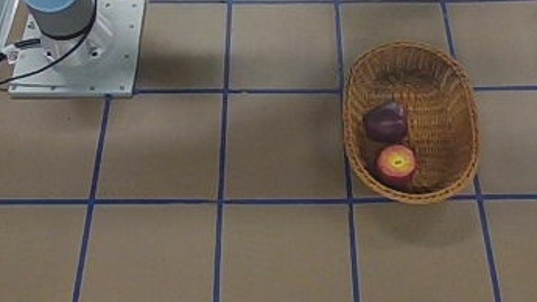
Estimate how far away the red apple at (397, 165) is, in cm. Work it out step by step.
Opposite edges: (377, 165), (417, 165)
Physical span ~ 7.1 cm
Span in pixels = 417 - 377 = 40 px
Focal length ~ 570 px
Distance from the camera = focal length * physical span / span in pixels = 570 * 7.1 / 40 = 101.2 cm
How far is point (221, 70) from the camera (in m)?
1.205
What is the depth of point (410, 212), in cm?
105.1
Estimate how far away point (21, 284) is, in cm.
99.0
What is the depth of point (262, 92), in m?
1.180
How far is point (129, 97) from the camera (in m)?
1.178
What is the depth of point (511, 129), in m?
1.130
